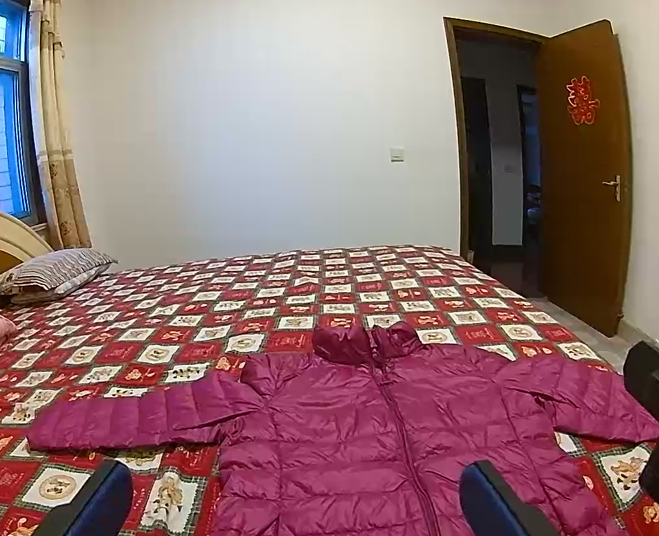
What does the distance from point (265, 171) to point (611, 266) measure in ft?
7.515

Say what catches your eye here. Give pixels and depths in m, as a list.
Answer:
- red checked bedspread (355,292): 1.097 m
- striped pillow (53,269): 1.341 m
- magenta quilted puffer jacket (355,517): 0.324 m

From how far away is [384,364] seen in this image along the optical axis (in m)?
0.627

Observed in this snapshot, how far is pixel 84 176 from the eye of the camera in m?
2.166

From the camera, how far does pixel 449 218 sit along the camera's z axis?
2656 mm

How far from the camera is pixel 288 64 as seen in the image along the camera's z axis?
2305 mm

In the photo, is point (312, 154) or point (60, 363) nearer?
point (60, 363)

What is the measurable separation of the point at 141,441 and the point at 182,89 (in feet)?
7.762

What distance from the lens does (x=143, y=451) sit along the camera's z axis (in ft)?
1.450

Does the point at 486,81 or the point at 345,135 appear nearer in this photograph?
the point at 345,135

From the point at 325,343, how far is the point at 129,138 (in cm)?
225.9

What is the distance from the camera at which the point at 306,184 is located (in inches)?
98.15

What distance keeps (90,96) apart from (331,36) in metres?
1.609

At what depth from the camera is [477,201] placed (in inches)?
163.08

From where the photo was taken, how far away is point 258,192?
2459 millimetres

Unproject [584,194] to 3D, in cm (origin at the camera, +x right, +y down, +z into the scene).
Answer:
(173.9, -59.0, 229.4)

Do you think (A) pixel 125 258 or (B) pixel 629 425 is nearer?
(B) pixel 629 425

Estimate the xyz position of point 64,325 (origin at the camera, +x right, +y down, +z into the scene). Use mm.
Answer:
(-791, 138, 989)
